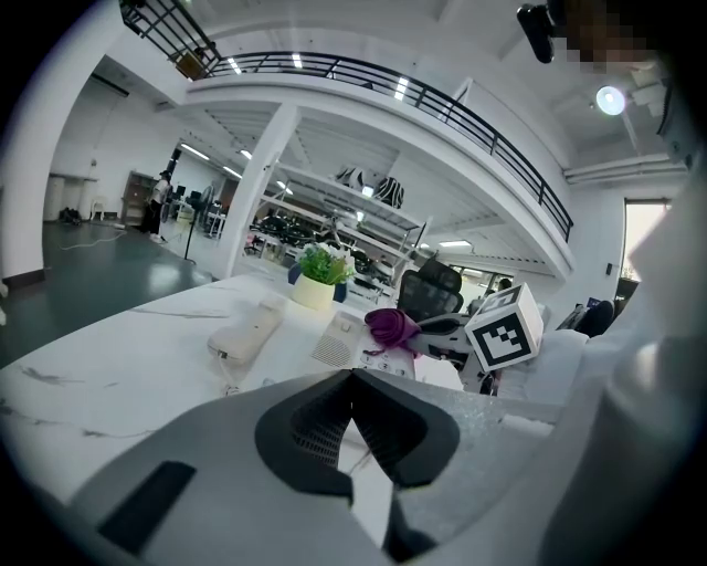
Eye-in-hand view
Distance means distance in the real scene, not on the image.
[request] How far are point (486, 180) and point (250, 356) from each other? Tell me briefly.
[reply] I get 2669mm.
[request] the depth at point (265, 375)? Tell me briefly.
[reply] 191mm from the camera.
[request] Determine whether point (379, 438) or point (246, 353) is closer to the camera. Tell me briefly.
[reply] point (379, 438)
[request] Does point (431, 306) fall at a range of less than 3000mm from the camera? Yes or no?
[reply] Yes
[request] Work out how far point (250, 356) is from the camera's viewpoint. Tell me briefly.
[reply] I'd estimate 180mm.
